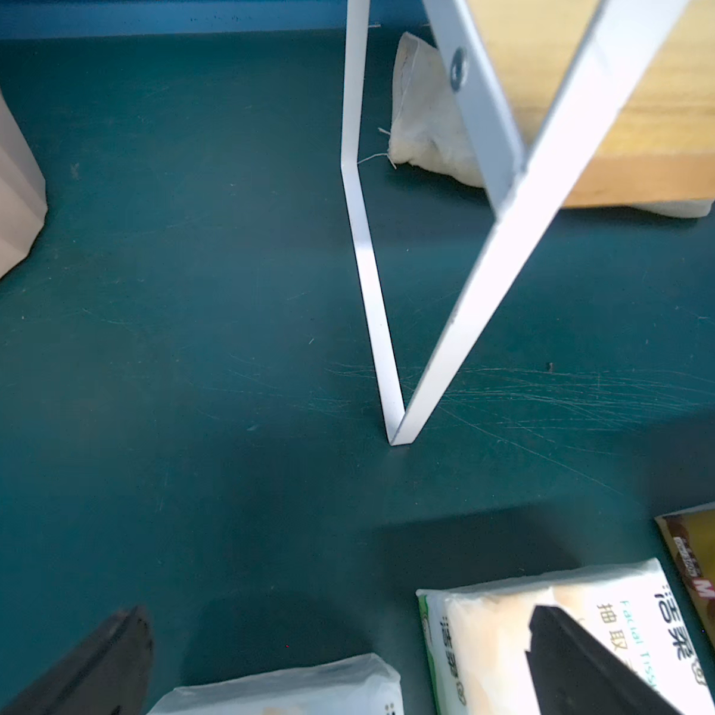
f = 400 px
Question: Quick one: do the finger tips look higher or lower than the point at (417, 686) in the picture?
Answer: higher

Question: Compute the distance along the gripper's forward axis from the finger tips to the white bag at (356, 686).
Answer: 1.7 centimetres

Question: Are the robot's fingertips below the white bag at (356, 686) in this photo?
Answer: no

